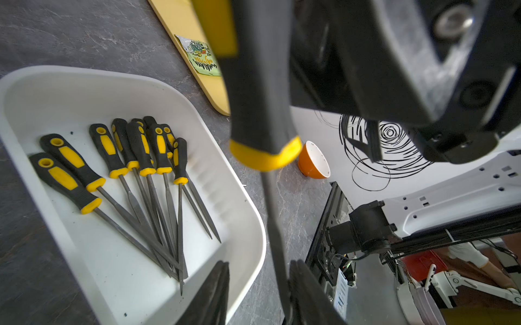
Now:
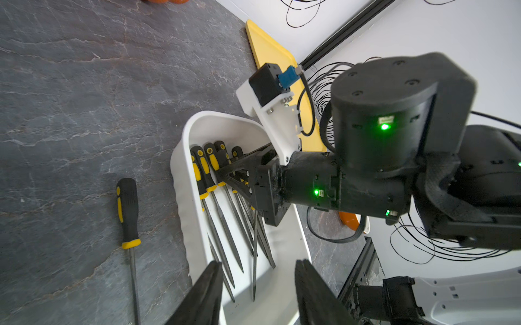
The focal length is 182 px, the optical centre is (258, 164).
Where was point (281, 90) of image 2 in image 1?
moved
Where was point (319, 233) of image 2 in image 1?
[280, 191]
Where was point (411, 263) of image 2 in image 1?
[373, 192]
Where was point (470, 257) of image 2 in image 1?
[418, 169]
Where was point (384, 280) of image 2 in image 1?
[351, 213]
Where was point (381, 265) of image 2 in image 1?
[349, 203]
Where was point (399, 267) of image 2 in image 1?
[363, 199]
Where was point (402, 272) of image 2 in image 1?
[367, 201]
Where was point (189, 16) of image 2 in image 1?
out of view
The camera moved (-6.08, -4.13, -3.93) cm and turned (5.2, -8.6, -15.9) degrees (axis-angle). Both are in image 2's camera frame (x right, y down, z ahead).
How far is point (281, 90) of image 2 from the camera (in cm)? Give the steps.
In image 1: it moved, so can't triangulate
Depth by eye ≈ 17.7 cm
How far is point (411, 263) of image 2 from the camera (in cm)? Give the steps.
In image 1: (373, 192)
Lens distortion: small, but non-square pixels can throw off triangulation
Depth by eye ≈ 63.2 cm
